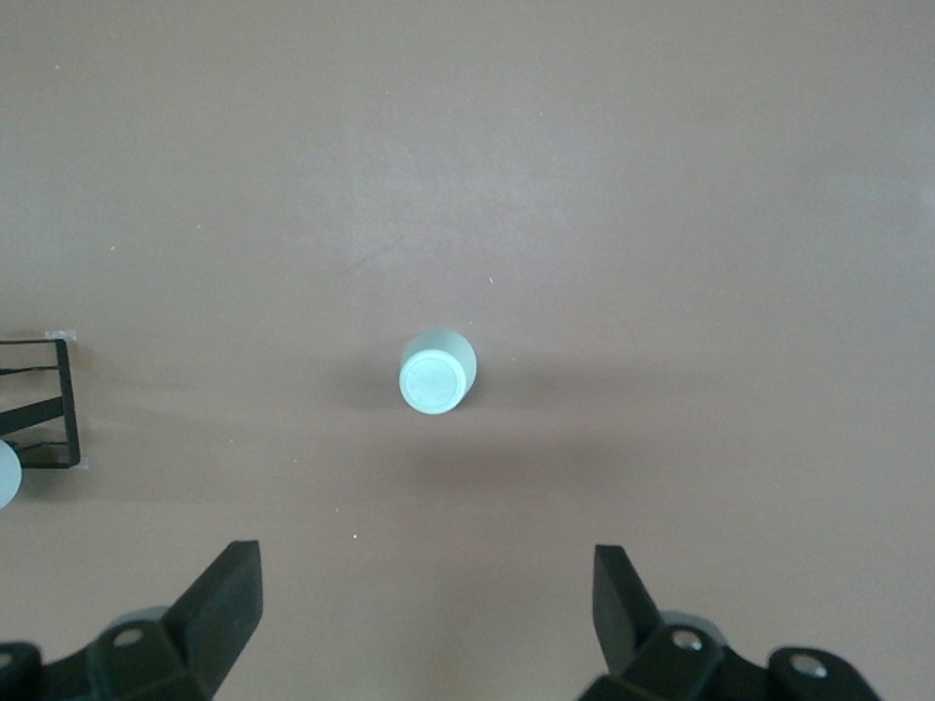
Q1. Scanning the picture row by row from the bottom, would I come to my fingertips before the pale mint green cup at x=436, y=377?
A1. Yes.

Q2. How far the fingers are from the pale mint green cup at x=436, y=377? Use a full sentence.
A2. The Euclidean distance from the gripper fingertips to the pale mint green cup at x=436, y=377 is 31.8 centimeters.

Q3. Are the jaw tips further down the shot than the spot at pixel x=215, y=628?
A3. No.

